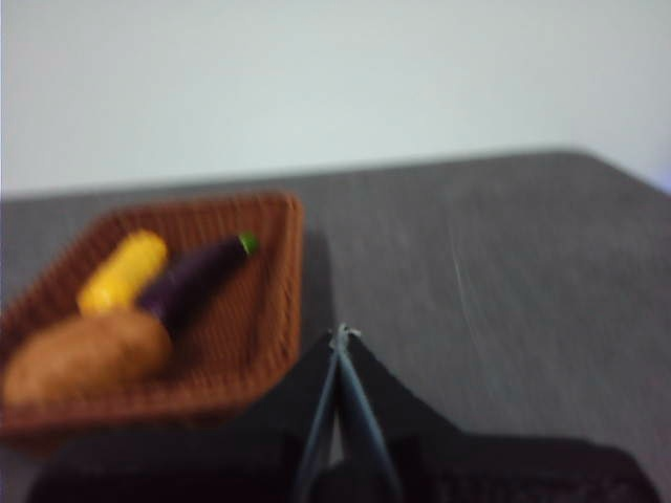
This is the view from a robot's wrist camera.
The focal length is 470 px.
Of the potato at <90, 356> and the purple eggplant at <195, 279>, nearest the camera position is the potato.
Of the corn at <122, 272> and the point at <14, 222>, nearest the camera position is the corn at <122, 272>.
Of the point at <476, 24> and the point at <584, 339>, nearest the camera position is the point at <584, 339>.
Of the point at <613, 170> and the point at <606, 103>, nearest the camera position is the point at <613, 170>.
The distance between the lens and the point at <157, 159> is 72.4 cm.
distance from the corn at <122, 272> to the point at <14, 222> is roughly 37.1 cm
